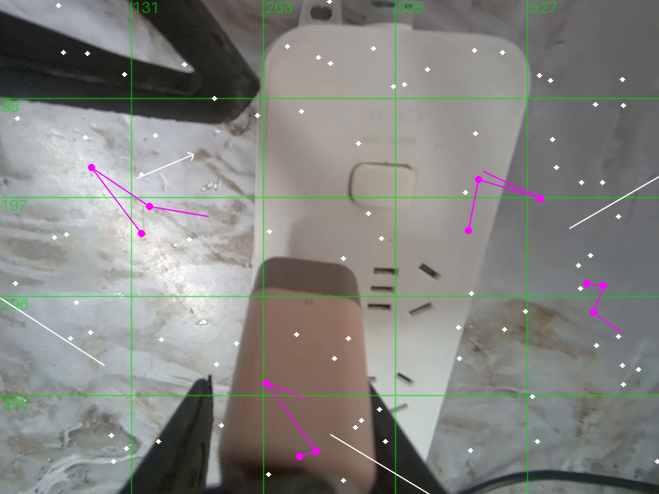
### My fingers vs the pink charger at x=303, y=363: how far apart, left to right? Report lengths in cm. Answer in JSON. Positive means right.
{"right_cm": 0.4}

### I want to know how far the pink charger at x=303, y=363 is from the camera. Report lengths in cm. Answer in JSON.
{"value_cm": 6.3}

